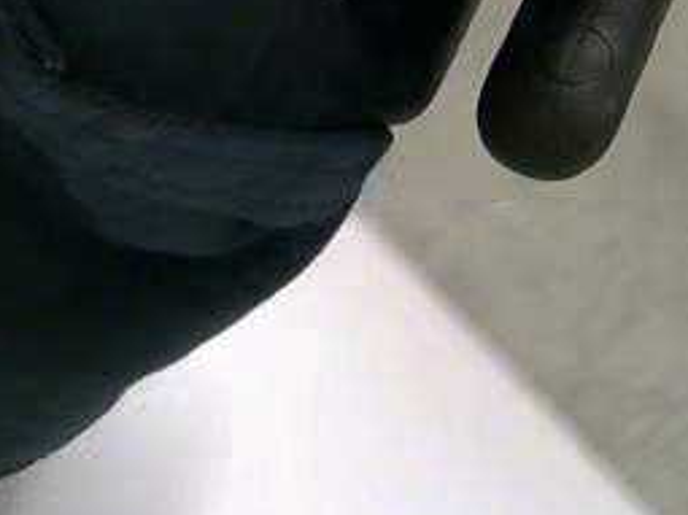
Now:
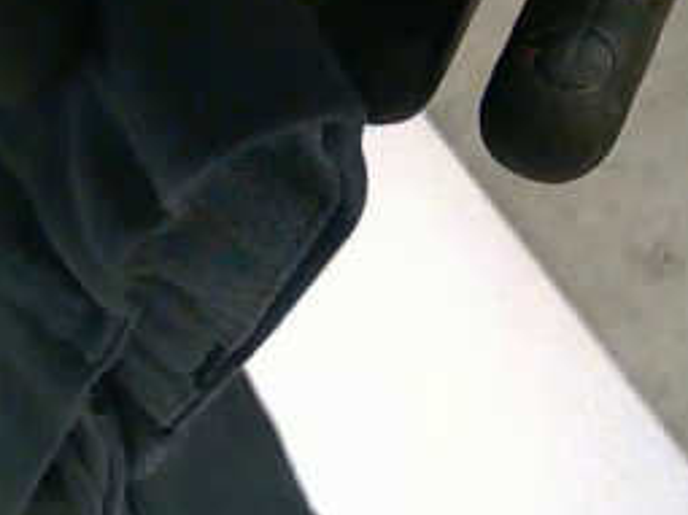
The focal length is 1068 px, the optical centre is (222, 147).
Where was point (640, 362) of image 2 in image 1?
[395, 214]
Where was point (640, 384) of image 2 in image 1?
[398, 240]
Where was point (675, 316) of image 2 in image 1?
[428, 151]
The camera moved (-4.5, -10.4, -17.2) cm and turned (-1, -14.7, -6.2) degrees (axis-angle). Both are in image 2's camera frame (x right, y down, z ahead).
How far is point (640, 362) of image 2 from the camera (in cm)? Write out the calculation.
Match in image 1: (395, 214)
Lens distortion: small
Corrected for the turn = (395, 214) rotated by (1, 14.7, 6.2) degrees = (686, 235)
Disparity in y = 235 − 362 = -127 px
Pixels from centre = 235 − 147 = 88 px
Depth = (focal length × move down − pixels from centre × move ahead) ÷ disparity = (1068 × (-10.4) − 88 × (-17.2)) ÷ (-127) = (-11107.2 − (-1513.6)) ÷ (-127) = -9593.6 ÷ (-127) = 75.5 cm
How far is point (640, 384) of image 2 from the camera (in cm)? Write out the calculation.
Match in image 1: (398, 240)
Lens distortion: small
Corrected for the turn = (398, 240) rotated by (1, 14.7, 6.2) degrees = (686, 263)
Disparity in y = 263 − 384 = -121 px
Pixels from centre = 263 − 147 = 116 px
Depth = (focal length × move down − pixels from centre × move ahead) ÷ disparity = (1068 × (-10.4) − 116 × (-17.2)) ÷ (-121) = (-11107.2 − (-1995.2)) ÷ (-121) = -9112 ÷ (-121) = 75.3 cm
